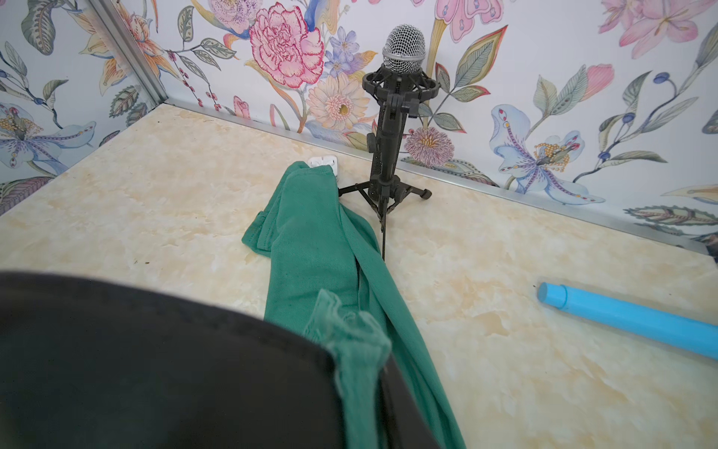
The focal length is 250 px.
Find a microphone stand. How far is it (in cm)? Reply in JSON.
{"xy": [402, 100], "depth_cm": 25.8}
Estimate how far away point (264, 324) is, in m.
0.069
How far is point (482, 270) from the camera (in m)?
0.362
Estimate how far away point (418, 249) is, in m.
0.386
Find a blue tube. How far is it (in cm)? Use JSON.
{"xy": [574, 300], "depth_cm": 30.8}
